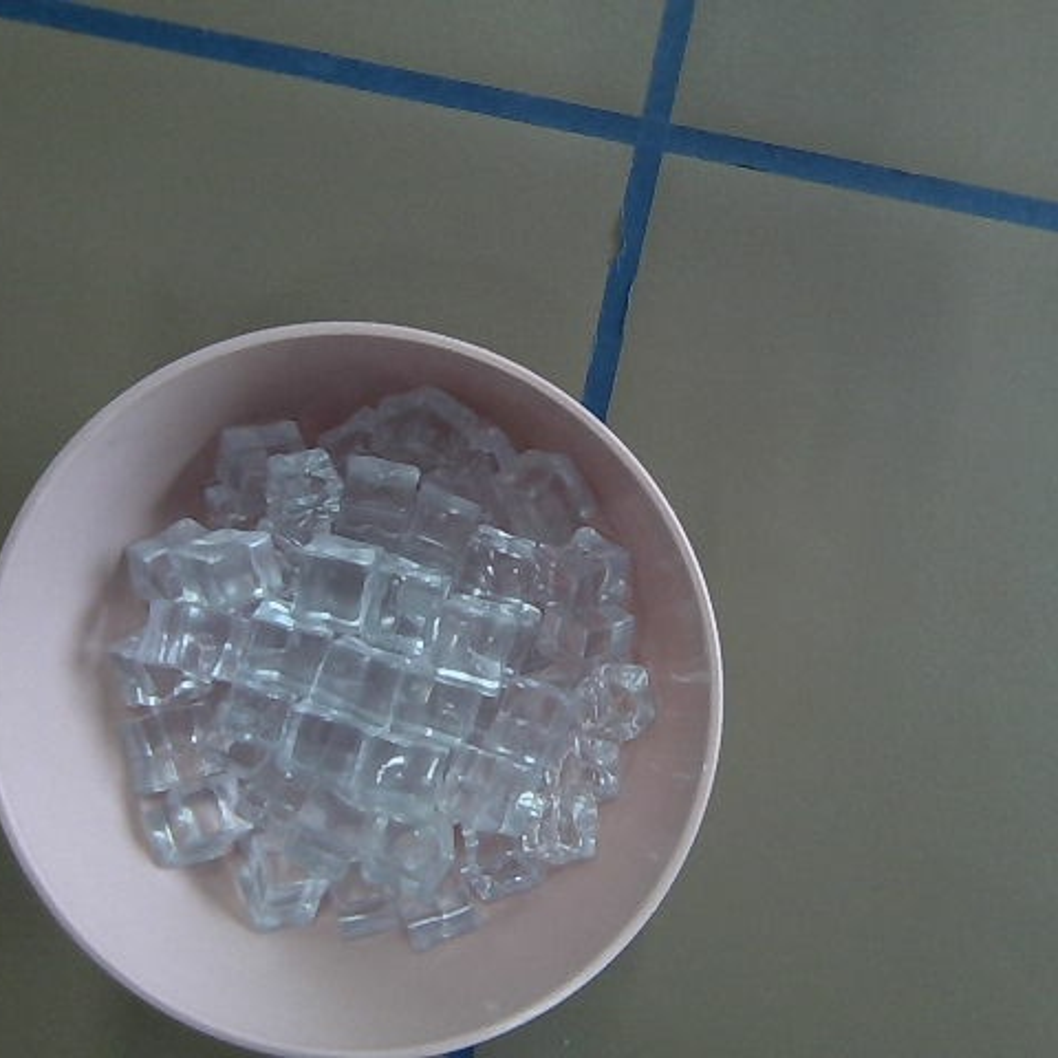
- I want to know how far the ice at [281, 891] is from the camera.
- Depth: 32.5 cm.
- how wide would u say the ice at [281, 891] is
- About 2.7 cm, judging by the image.
